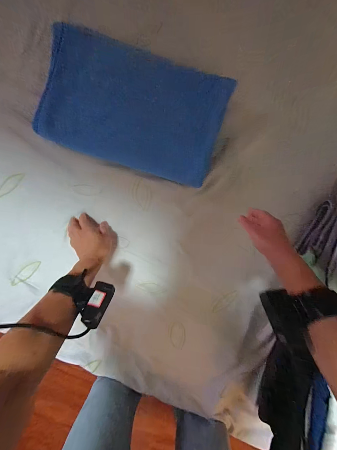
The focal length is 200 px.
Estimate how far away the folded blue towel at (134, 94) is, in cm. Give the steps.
Opposite edges: (47, 76), (220, 131)
True size ~ 38.2 cm
Size in the image = sqrt((220 - 47)**2 + (131 - 76)**2) = 182 px
Distance from the camera = focal length * true size / size in the image = 200 * 38.2 / 182 = 42.0 cm
